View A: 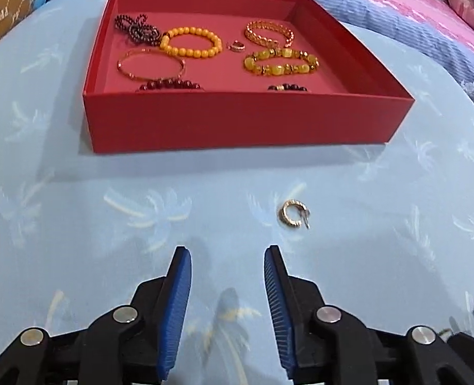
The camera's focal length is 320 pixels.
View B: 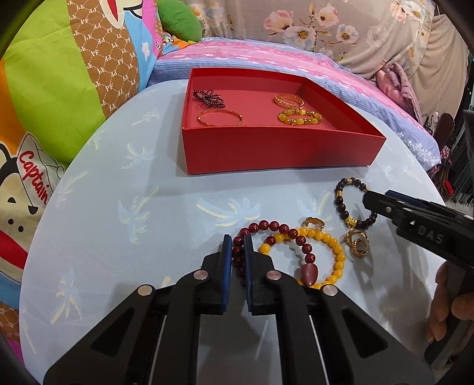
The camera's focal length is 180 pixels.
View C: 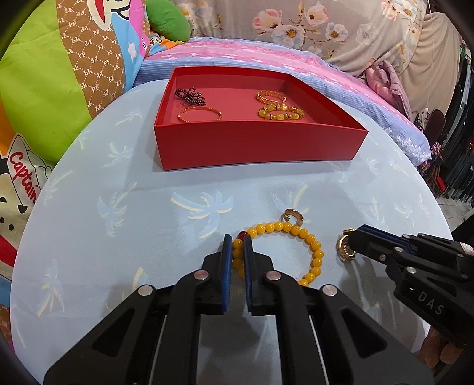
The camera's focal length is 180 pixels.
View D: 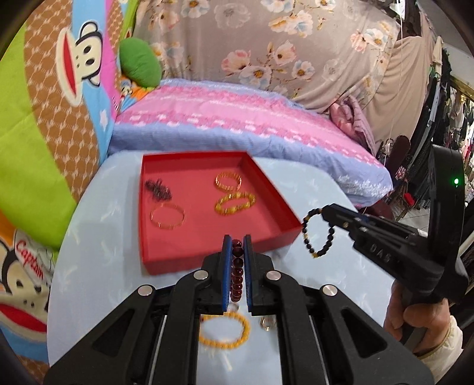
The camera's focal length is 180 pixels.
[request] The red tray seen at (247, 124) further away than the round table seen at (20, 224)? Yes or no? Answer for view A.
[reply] Yes.
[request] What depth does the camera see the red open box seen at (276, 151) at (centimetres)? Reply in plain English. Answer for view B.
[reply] Maybe 16.0 cm.
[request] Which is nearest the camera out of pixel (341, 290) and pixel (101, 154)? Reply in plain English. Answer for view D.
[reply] Pixel (341, 290) sits closer.
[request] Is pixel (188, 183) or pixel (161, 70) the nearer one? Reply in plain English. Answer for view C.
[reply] Looks like pixel (188, 183).
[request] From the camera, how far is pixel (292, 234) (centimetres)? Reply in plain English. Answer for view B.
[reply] Roughly 13.0 cm from the viewpoint.
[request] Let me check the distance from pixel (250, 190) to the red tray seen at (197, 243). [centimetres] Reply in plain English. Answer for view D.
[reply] It comes to 17.5 cm.
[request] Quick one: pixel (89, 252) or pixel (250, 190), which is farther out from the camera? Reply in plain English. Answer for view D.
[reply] Pixel (250, 190) is more distant.
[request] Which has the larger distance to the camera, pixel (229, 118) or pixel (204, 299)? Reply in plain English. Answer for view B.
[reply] The farther one is pixel (229, 118).
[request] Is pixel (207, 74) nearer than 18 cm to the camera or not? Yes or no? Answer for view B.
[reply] No.
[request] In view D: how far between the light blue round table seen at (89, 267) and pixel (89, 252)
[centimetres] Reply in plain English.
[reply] About 2.5 cm.
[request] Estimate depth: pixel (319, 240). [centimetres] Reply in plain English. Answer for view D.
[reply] 32.8 cm, roughly.
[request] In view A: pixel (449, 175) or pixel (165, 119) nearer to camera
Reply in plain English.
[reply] Pixel (165, 119) is in front.
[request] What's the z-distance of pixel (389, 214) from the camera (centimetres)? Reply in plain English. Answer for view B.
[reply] Estimated at 11.6 cm.
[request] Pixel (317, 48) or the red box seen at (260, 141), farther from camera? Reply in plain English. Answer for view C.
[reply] Pixel (317, 48), I'd say.
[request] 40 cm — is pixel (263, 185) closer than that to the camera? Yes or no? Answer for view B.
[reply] Yes.
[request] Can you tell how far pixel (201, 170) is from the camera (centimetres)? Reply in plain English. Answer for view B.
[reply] 16.3 cm.
